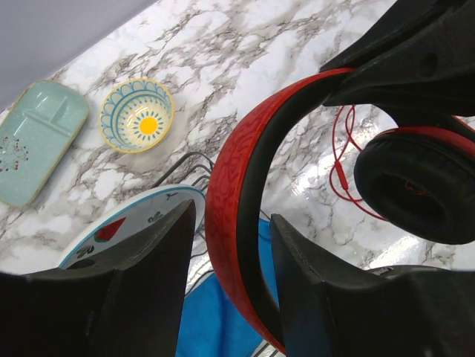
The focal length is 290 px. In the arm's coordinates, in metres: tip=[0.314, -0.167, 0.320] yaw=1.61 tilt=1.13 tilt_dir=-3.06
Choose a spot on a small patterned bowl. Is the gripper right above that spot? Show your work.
Small patterned bowl: at (137, 111)
Where the gripper would land: (227, 218)
Error right in the image ≈ -0.195 m
Error up in the image ≈ 0.223 m
Image right, in the arm's axes = (cos(yaw), sin(yaw)) = (cos(1.61), sin(1.61)) = (-0.039, 0.999)
Image up, in the arm's axes = (-sin(yaw), cos(yaw)) = (-0.999, -0.039)
Move = error right × image right + error up × image up = -0.195 × (-0.039, 0.999) + 0.223 × (-0.999, -0.039) = (-0.215, -0.204) m
Goal = tip + move = (0.314, -0.167) + (-0.215, -0.204) = (0.099, -0.371) m
Length of the move = √((-0.215)² + (-0.204)²) = 0.296 m
Lined up (within 0.02 m)? 0.296 ≥ 0.02, so no
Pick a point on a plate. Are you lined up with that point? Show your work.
Plate: at (142, 210)
Where the gripper would land: (227, 218)
Error right in the image ≈ -0.111 m
Error up in the image ≈ 0.030 m
Image right, in the arm's axes = (cos(yaw), sin(yaw)) = (cos(1.61), sin(1.61)) = (-0.039, 0.999)
Image up, in the arm's axes = (-sin(yaw), cos(yaw)) = (-0.999, -0.039)
Move = error right × image right + error up × image up = -0.111 × (-0.039, 0.999) + 0.030 × (-0.999, -0.039) = (-0.026, -0.112) m
Goal = tip + move = (0.314, -0.167) + (-0.026, -0.112) = (0.288, -0.279) m
Length of the move = √((-0.026)² + (-0.112)²) = 0.115 m
Lined up (within 0.02 m)? 0.115 ≥ 0.02, so no
